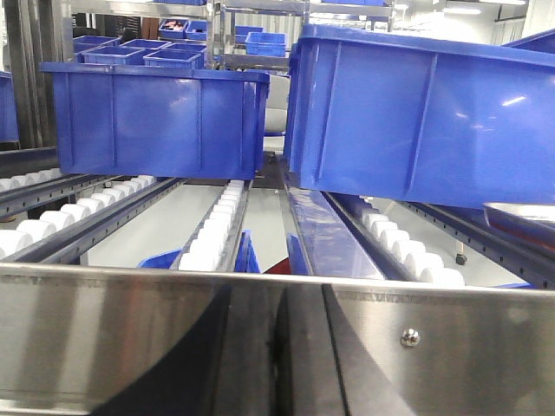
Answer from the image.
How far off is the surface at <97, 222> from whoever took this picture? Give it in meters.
0.43 m
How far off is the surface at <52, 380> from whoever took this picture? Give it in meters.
0.19 m
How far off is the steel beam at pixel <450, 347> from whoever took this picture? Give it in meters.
0.20 m
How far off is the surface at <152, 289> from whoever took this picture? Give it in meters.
0.18 m
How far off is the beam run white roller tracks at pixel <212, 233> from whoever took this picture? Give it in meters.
0.37 m
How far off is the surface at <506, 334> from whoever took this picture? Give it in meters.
0.20 m
